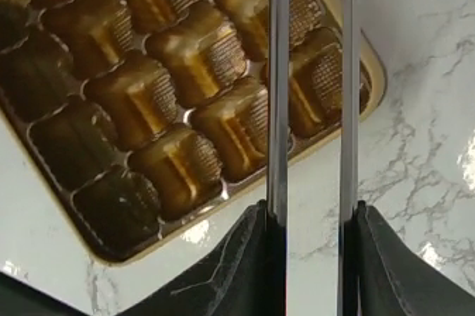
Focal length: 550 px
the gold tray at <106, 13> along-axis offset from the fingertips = 166 millimeters.
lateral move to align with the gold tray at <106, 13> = Left by 112 millimeters.
